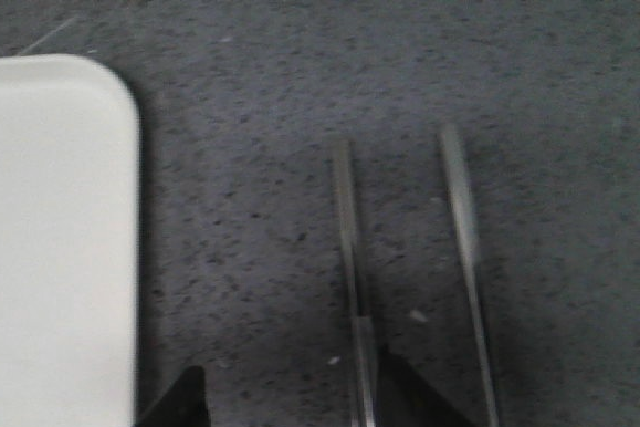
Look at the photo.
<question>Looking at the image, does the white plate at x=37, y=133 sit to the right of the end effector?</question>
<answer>no</answer>
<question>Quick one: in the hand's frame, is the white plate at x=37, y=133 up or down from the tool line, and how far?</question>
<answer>3.7 centimetres up</answer>
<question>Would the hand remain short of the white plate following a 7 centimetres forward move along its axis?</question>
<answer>yes</answer>
